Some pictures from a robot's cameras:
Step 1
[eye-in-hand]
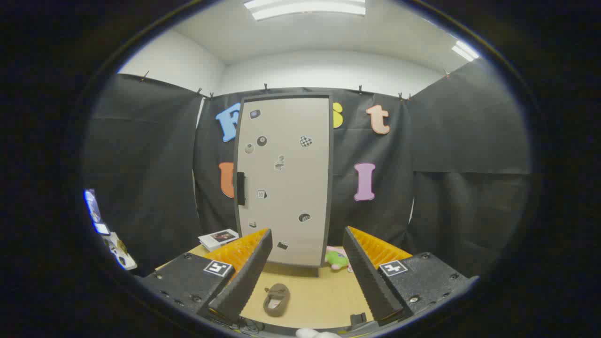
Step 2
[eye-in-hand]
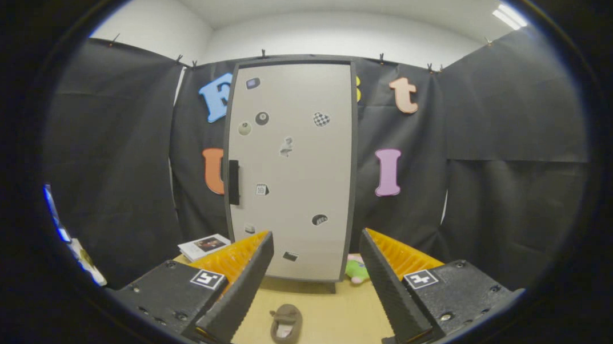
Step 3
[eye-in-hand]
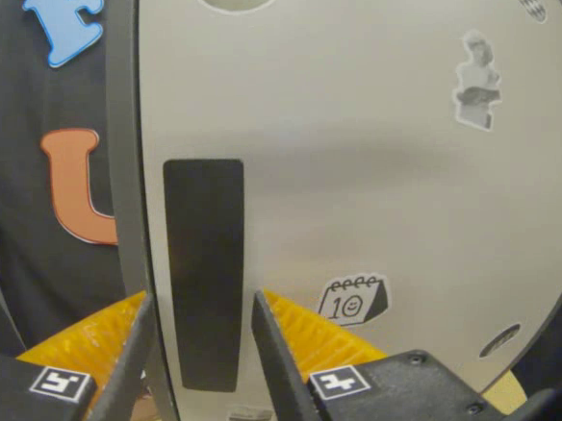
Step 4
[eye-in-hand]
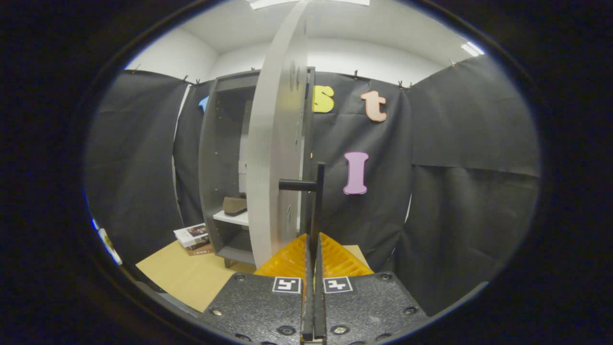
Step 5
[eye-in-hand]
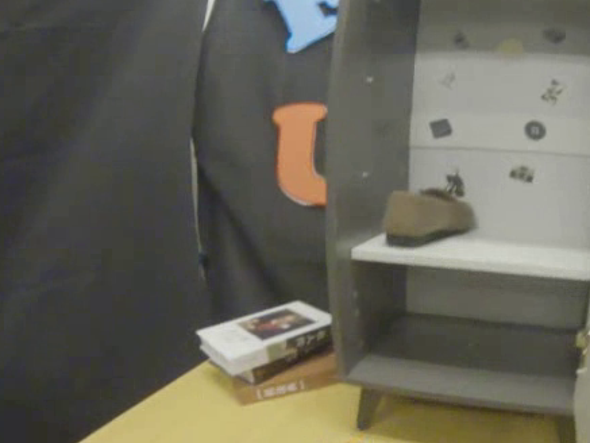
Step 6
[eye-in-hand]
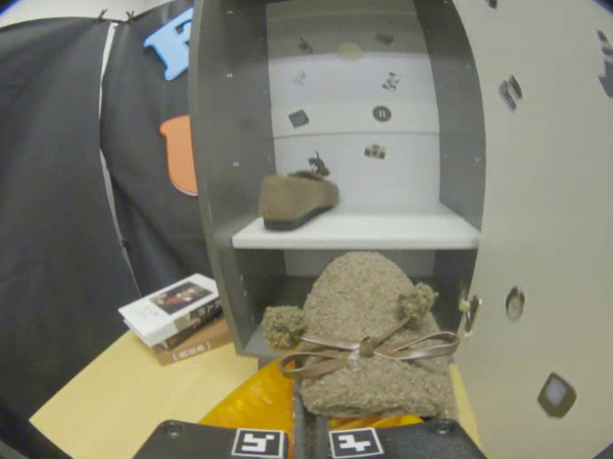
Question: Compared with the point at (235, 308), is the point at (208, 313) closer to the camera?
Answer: No

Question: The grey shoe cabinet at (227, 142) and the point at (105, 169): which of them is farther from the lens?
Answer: The point at (105, 169)

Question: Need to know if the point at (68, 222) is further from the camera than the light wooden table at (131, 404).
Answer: Yes

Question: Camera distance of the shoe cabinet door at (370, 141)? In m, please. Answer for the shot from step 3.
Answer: 0.131 m

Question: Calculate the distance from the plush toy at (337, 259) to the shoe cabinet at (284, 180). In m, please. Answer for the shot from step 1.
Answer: 0.579 m

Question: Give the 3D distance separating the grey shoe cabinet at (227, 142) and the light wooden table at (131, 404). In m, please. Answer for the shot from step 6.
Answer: 0.578 m

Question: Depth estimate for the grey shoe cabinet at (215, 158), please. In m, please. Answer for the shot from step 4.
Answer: 0.537 m

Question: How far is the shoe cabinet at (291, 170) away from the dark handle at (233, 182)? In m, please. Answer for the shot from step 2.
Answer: 0.176 m

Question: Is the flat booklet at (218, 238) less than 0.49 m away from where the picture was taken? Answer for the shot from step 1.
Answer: No

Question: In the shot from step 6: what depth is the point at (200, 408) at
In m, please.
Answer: 0.380 m

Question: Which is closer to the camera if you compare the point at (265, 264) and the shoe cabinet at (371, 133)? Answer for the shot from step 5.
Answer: The shoe cabinet at (371, 133)

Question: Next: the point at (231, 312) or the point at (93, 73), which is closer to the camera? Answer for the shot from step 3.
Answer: The point at (231, 312)

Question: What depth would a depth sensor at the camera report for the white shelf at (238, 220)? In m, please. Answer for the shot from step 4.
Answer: 0.507 m

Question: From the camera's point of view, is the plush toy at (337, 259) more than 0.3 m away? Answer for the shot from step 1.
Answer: Yes

